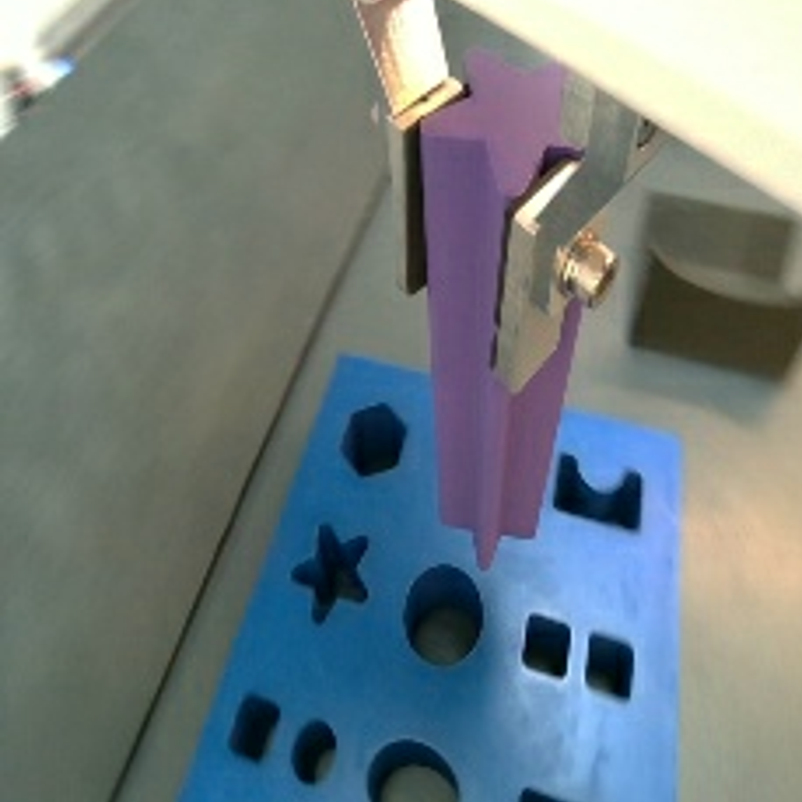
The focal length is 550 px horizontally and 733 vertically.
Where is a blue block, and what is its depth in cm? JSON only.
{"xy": [565, 705], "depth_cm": 27.4}
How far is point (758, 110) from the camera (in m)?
0.066
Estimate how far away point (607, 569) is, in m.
0.304
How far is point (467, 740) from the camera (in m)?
0.269
